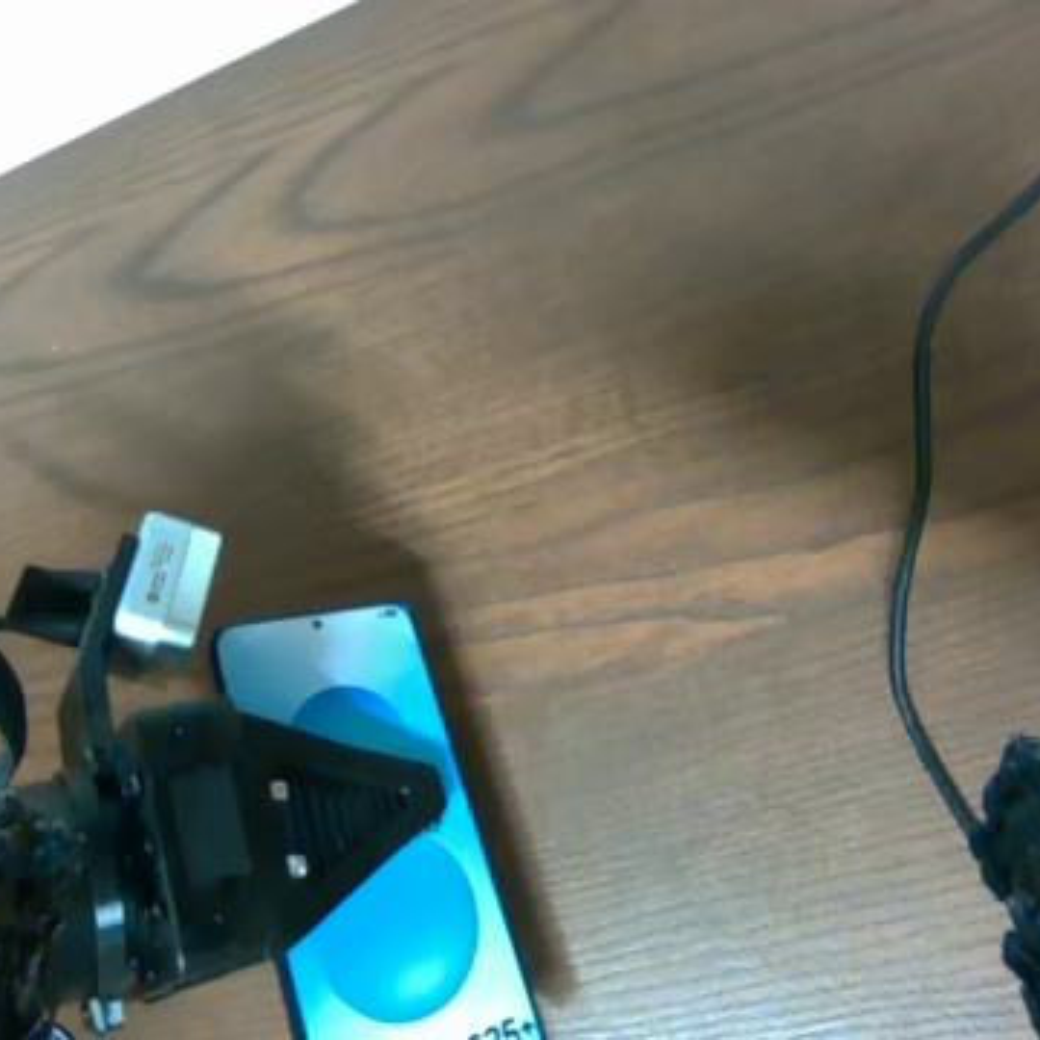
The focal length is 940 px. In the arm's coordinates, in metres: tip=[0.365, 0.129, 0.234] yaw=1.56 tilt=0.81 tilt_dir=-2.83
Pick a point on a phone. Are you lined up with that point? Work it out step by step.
Phone: pixel (405, 969)
Where the gripper would land if lowered straight down: (713, 848)
Offset right in the image ≈ -0.092 m
Offset up in the image ≈ -0.037 m
Image right, in the arm's axes = (cos(yaw), sin(yaw)) = (cos(1.56), sin(1.56)) = (0.011, 1.000)
Image up, in the arm's axes = (-sin(yaw), cos(yaw)) = (-1.000, 0.011)
Move = offset right × image right + offset up × image up = -0.092 × (0.011, 1.000) + (-0.037) × (-1.000, 0.011) = (0.036, -0.092) m
Goal = tip + move = (0.365, 0.129) + (0.036, -0.092) = (0.401, 0.037) m
Distance to move = √(0.036² + (-0.092)²) = 0.099 m
Lined up (within 0.02 m)? 0.099 ≥ 0.02, so no
